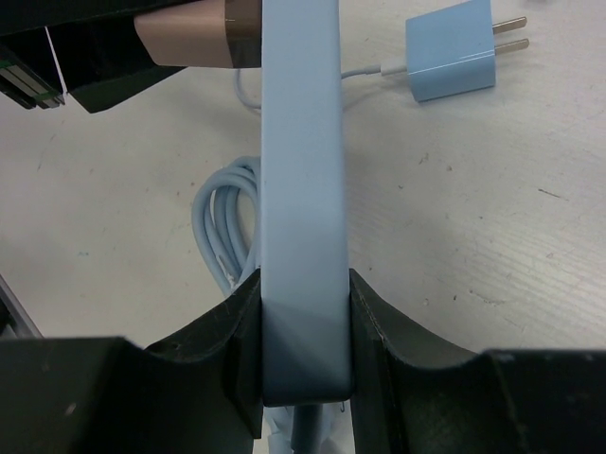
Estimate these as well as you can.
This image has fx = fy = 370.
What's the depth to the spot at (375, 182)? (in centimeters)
21.5 centimeters

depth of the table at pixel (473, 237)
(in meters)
0.185 meters

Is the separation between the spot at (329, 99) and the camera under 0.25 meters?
yes

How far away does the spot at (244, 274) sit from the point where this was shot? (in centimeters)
23.1 centimeters

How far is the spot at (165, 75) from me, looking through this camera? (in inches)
6.3 inches

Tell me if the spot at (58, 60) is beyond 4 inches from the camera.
yes

